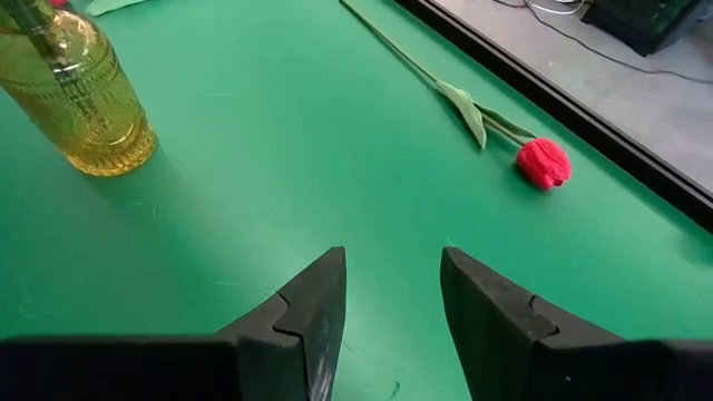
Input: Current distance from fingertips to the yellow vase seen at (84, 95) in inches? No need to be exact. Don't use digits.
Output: Nine inches
